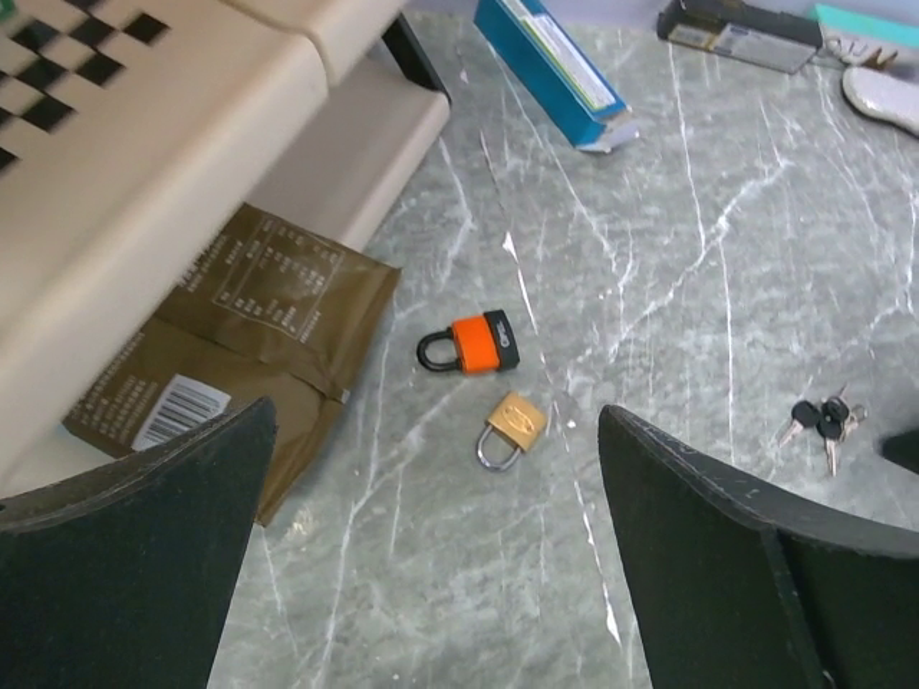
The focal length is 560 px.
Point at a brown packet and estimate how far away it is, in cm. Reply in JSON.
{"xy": [276, 309], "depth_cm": 36.6}
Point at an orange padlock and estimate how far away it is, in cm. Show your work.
Location: (483, 338)
Endpoints: (418, 356), (513, 337)
Span in the image = sqrt((513 - 418)^2 + (356 - 337)^2) = 97 px
Real span ≈ 7.1 cm
Distance from the camera = focal length * real span / span in the image = 560 * 7.1 / 97 = 41.0 cm
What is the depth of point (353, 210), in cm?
42.9
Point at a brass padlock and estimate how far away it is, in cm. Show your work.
Location: (519, 422)
Endpoints: (482, 465), (531, 405)
Span in the image = sqrt((531 - 482)^2 + (465 - 405)^2) = 77 px
Real span ≈ 5.7 cm
Distance from the camera = focal length * real span / span in the image = 560 * 5.7 / 77 = 41.5 cm
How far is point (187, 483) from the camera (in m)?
0.102
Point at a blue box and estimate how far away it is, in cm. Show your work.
Location: (540, 53)
Endpoints: (530, 91), (580, 50)
Span in the image = sqrt((580 - 530)^2 + (91 - 50)^2) = 65 px
Real span ≈ 6.0 cm
Distance from the camera = focal length * real span / span in the image = 560 * 6.0 / 65 = 51.7 cm
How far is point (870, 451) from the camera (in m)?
0.484
